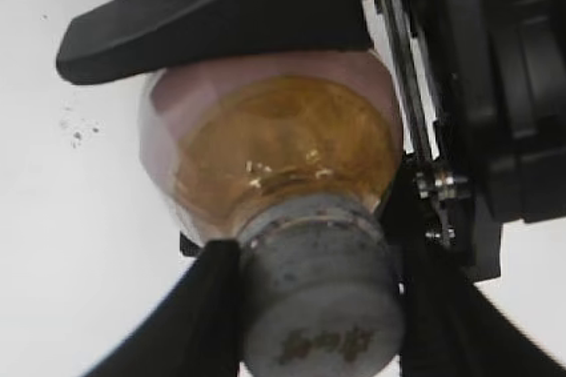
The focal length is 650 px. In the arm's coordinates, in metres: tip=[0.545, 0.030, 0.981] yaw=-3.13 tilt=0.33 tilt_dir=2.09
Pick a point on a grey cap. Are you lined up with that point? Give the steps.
Grey cap: pixel (316, 307)
Going straight down, the gripper lands at: (324, 293)
Offset right in the picture ≈ -0.003 m
Offset up in the picture ≈ 0.010 m, ignoring height (the point only appears below the landing spot because of the viewpoint)
Picture right, in the arm's axes = (cos(yaw), sin(yaw)) = (cos(-3.13), sin(-3.13)) = (-1.000, -0.012)
Picture up, in the arm's axes = (-sin(yaw), cos(yaw)) = (0.012, -1.000)
Move = offset right * picture right + offset up * picture up = -0.003 * (-1.000, -0.012) + 0.010 * (0.012, -1.000) = (0.003, -0.010) m
Goal = tip + move = (0.545, 0.030) + (0.003, -0.010) = (0.548, 0.020) m
Distance to move = sqrt(0.003^2 + (-0.010)^2) = 0.010 m
Lined up (within 0.02 m)? 0.010 < 0.02, so yes
